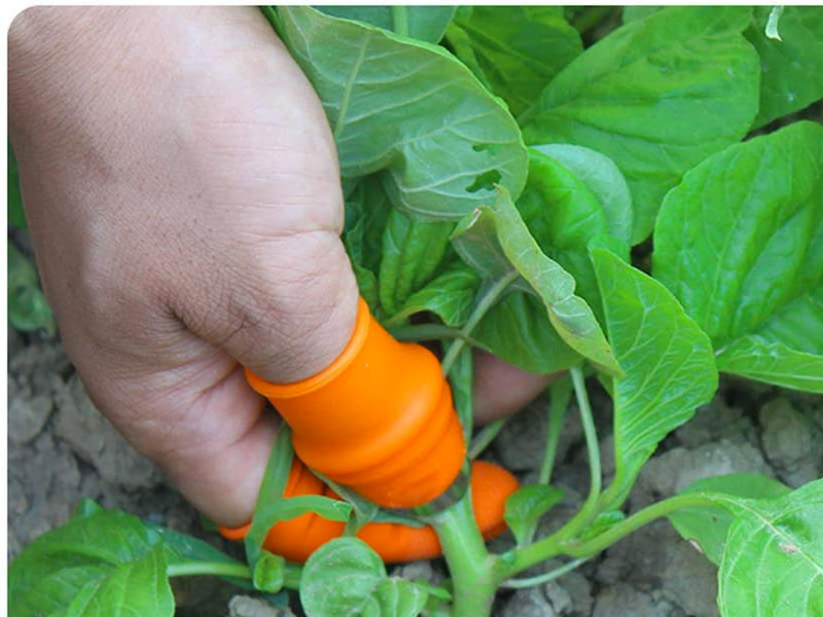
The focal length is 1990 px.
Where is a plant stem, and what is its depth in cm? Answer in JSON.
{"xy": [605, 537], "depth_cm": 35.5}
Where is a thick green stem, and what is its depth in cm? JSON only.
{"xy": [465, 584], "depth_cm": 36.5}
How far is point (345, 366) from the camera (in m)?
0.343
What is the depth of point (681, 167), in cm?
36.0
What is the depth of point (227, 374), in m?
0.361
